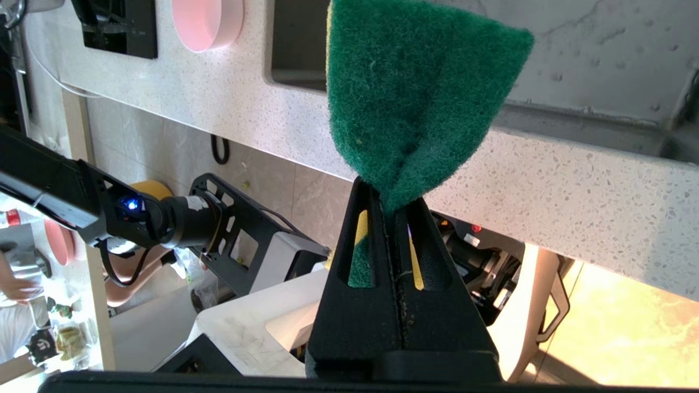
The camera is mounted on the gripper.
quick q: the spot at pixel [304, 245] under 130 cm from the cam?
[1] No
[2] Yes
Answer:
2
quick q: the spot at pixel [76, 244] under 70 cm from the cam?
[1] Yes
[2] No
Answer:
2
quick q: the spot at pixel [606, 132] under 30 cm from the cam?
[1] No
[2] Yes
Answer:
1
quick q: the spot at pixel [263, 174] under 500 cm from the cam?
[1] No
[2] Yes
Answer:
2
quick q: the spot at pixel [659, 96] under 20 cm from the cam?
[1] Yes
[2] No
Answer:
2
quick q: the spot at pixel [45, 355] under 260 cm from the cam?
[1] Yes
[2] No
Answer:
1
